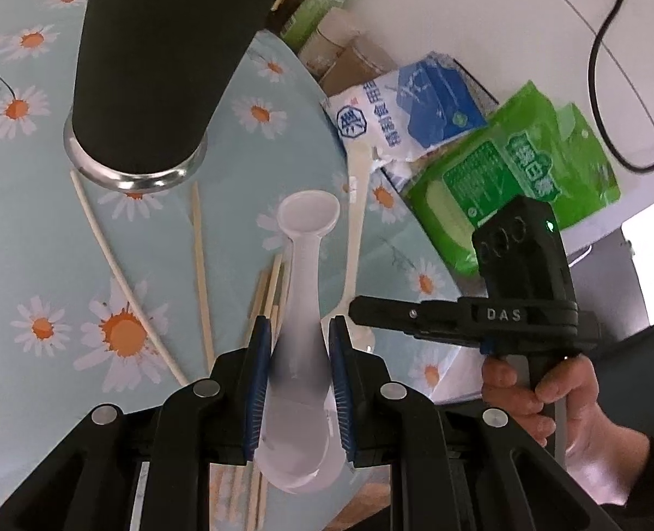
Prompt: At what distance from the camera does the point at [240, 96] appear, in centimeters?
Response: 30.2 cm.

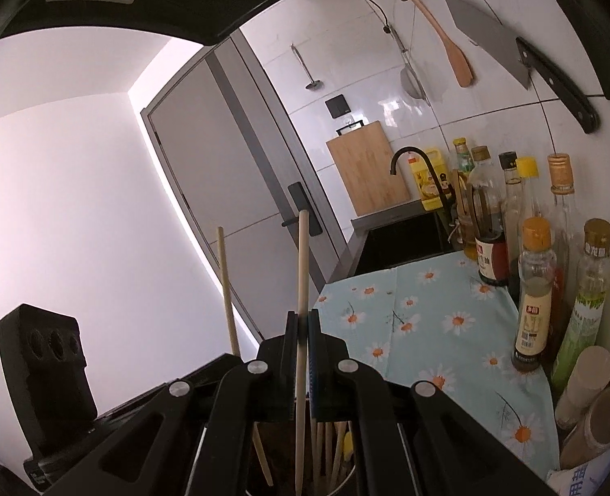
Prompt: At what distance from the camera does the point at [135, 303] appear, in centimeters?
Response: 113.2 cm.

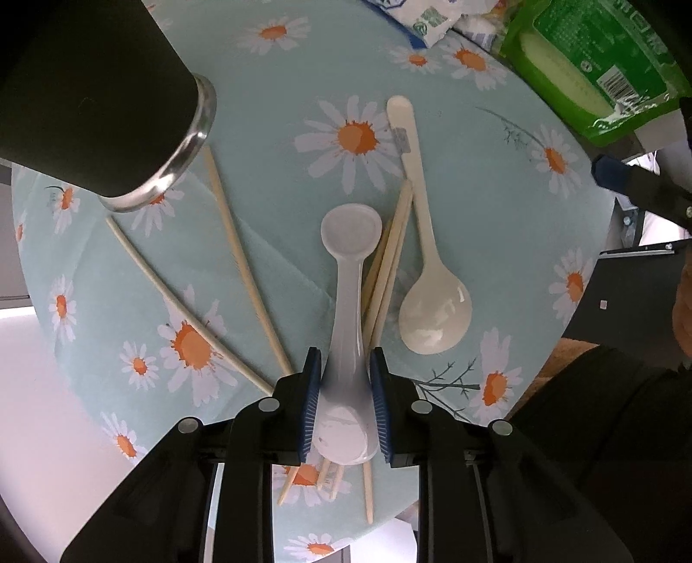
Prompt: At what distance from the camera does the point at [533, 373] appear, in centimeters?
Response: 14.7 cm.

